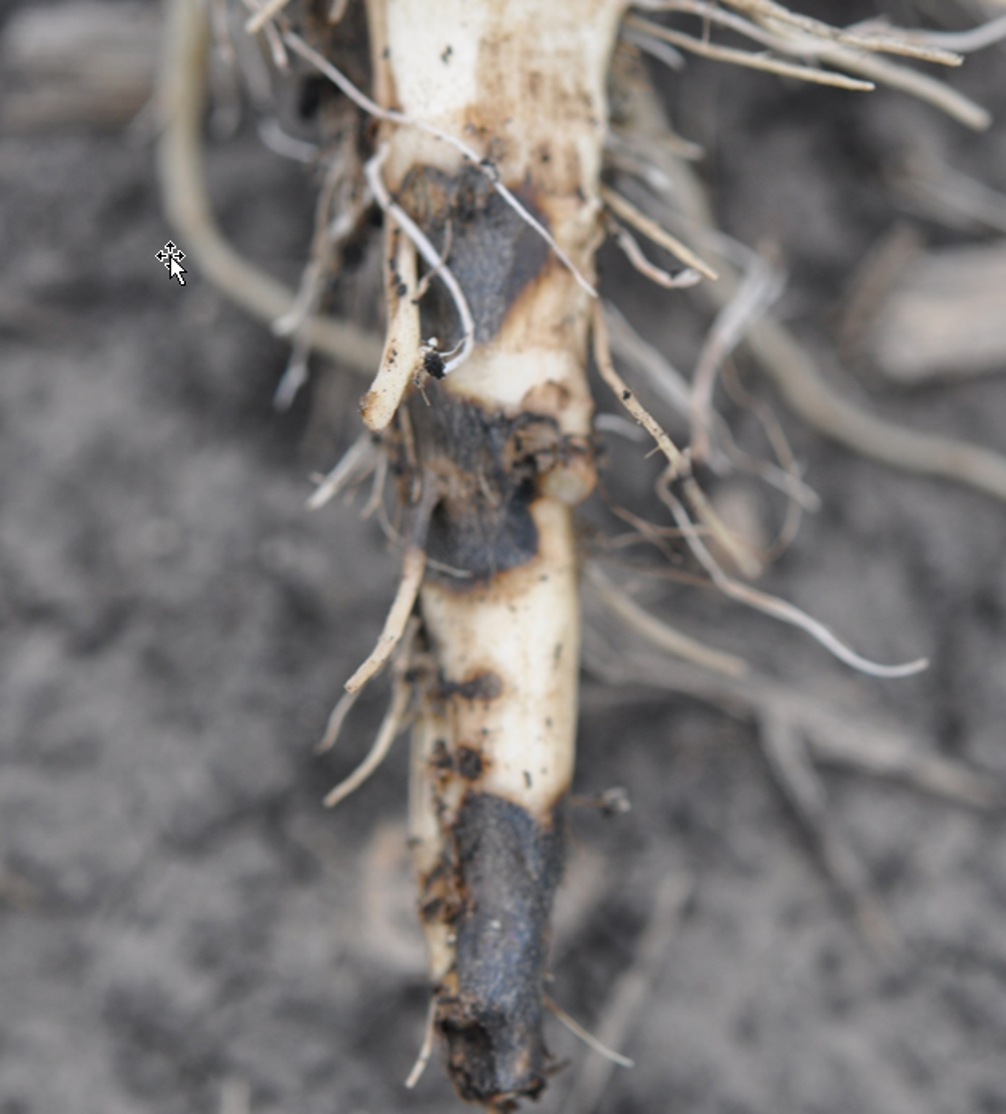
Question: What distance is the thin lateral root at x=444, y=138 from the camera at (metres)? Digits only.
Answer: 0.071

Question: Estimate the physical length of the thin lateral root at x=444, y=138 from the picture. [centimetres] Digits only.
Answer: 2.5

